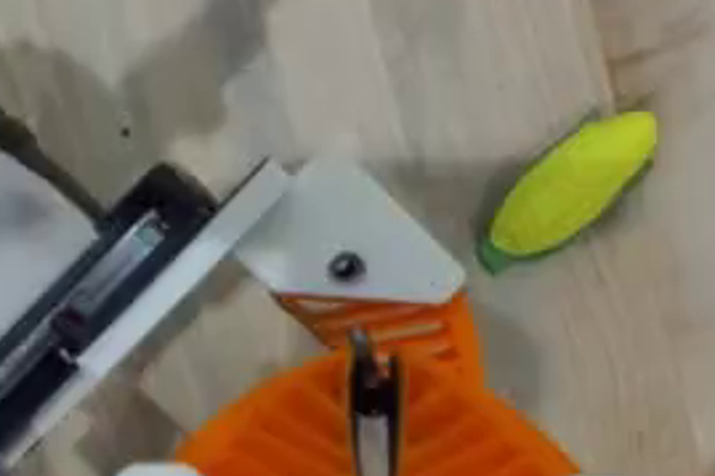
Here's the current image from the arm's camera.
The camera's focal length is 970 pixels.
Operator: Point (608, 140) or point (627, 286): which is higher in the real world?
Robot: point (608, 140)
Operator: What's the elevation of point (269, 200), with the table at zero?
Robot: 188 millimetres
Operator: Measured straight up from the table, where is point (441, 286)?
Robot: 172 millimetres
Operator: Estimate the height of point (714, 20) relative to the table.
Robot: 0 millimetres
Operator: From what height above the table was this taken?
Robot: 435 millimetres
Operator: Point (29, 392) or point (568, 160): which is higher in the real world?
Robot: point (29, 392)
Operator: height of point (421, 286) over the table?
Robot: 172 millimetres
